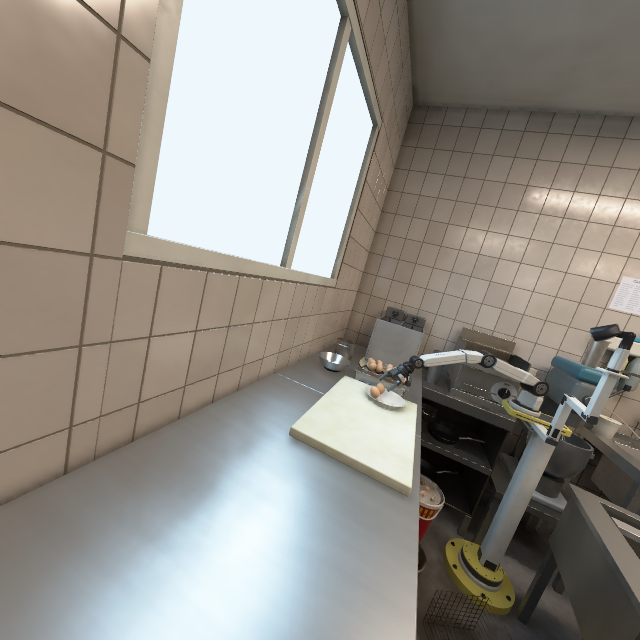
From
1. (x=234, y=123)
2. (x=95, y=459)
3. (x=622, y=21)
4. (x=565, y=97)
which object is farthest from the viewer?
(x=565, y=97)

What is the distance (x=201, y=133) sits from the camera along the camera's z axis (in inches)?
25.77

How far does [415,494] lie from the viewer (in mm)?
791

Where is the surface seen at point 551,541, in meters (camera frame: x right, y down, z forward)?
(1.133, 1.085, 1.325)

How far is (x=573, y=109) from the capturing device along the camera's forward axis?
71.19 inches

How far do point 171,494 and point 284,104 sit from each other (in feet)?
3.749

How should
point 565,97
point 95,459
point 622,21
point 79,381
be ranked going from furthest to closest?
point 565,97 → point 622,21 → point 95,459 → point 79,381

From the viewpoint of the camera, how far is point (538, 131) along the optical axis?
6.270ft

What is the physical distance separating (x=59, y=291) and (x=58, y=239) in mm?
88

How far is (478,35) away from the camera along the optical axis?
150.2 cm

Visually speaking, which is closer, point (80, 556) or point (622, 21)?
point (80, 556)

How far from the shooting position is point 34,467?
51.6 centimetres

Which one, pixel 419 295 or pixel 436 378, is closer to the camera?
pixel 436 378

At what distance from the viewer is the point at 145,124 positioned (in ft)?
1.686

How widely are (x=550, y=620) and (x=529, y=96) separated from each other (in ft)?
10.176

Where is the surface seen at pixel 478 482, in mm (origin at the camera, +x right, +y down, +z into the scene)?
(1068, 1095, 1824)

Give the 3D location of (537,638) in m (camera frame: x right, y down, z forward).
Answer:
(1.066, 1.561, 1.327)

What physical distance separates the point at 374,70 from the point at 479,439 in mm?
2454

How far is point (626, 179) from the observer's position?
176.6 cm

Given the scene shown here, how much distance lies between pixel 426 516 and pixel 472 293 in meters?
1.574

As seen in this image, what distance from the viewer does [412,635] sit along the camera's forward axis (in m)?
0.459

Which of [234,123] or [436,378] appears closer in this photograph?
[234,123]

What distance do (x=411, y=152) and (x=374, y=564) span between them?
2581 millimetres
